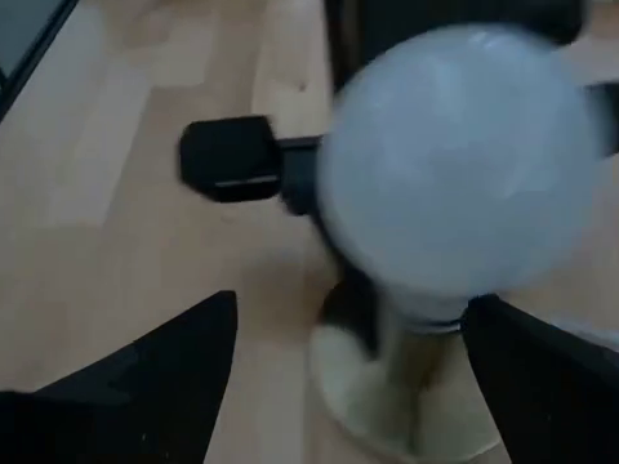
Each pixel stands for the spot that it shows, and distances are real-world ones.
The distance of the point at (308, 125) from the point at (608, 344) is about 22 centimeters.
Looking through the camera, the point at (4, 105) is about 35 centimeters away.
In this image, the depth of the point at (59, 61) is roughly 38 centimeters.
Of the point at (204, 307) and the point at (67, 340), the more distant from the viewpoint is the point at (67, 340).
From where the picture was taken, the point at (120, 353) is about 7 centimeters away.
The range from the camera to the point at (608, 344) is 20 centimeters.
